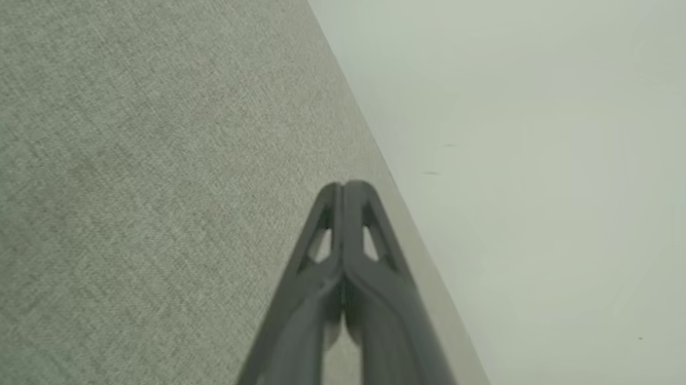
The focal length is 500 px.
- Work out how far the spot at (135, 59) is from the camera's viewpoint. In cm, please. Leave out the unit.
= 19.5
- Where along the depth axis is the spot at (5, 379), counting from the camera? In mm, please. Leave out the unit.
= 127
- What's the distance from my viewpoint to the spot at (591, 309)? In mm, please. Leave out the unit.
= 742
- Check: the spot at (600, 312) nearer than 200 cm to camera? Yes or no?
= yes
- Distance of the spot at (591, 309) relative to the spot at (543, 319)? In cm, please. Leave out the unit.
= 7.1
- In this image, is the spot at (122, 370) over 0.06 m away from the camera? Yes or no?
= yes
